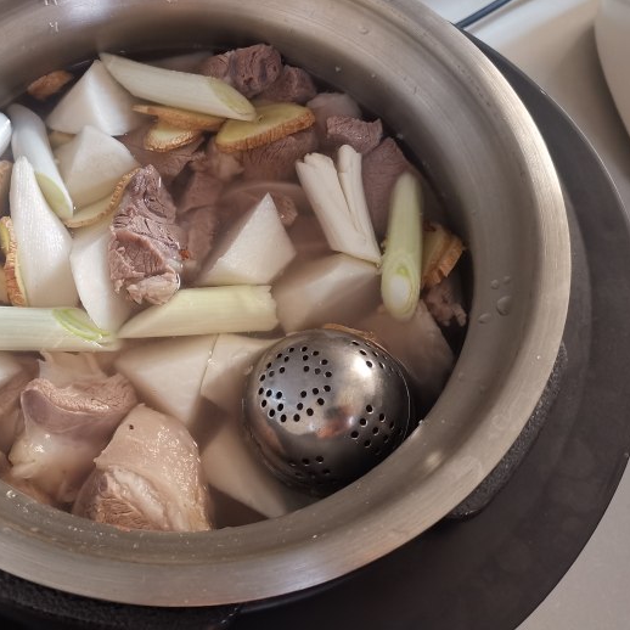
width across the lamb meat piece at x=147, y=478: 0.04 meters
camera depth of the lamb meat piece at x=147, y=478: 0.34 meters
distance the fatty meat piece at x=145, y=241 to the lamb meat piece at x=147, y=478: 0.08 meters
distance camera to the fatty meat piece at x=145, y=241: 0.37 meters
